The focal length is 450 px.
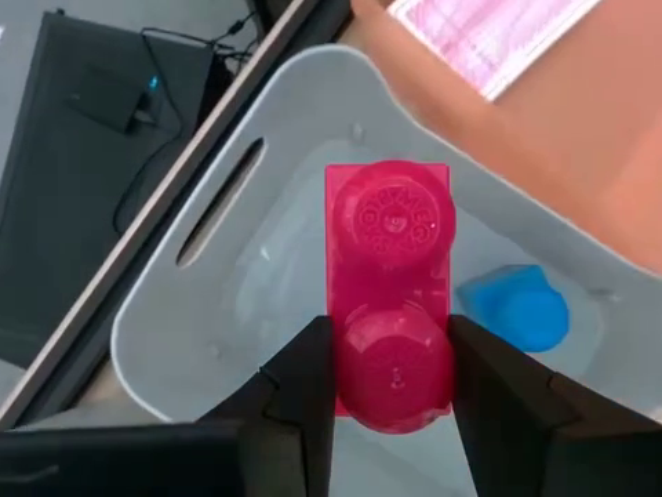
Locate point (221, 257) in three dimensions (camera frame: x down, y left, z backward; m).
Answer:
(0.004, 0.048, -0.199)

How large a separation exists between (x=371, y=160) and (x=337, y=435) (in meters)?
0.133

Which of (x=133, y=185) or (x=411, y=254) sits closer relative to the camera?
(x=411, y=254)

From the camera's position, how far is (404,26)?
0.682 feet

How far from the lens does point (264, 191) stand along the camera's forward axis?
20.1 centimetres

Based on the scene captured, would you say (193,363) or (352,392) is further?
(193,363)

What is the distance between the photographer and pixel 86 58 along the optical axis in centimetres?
59.5

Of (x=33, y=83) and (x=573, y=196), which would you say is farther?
(x=33, y=83)

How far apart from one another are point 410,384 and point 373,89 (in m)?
0.122

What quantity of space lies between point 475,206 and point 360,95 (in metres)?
0.075

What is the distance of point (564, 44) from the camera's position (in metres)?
0.226

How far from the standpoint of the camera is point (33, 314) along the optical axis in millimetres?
592

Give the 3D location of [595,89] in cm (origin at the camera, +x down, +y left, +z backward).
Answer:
(-8.2, -13.7, -22.5)

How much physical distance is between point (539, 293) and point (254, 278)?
0.132 metres

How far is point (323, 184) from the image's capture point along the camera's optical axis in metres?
0.224

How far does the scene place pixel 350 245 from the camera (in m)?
0.093

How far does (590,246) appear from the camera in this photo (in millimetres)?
173
